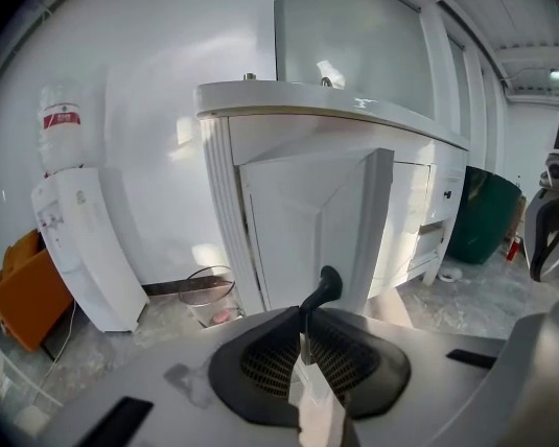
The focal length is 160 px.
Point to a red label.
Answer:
[60, 119]

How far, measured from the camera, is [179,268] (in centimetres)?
84.8

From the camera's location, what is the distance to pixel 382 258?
1.529 ft

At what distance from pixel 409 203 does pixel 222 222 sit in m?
0.543

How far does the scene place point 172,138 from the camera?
63.0 centimetres

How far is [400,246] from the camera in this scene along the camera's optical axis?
18.42 inches

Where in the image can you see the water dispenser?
[85,245]

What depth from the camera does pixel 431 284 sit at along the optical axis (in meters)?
0.637

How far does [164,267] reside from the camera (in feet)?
2.720

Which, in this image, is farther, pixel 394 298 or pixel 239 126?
pixel 394 298

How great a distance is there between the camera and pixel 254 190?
293 mm

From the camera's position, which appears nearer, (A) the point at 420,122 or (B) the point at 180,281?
(A) the point at 420,122

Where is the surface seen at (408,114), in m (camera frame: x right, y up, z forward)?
(0.319, 0.290, 0.281)

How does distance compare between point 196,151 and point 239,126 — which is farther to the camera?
point 196,151

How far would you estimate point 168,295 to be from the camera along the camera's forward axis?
885 mm

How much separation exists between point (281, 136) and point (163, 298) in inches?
45.36

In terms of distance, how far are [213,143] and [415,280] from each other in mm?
1129

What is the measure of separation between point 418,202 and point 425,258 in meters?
0.365

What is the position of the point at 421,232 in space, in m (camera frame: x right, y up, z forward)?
(0.567, -0.030, 0.485)
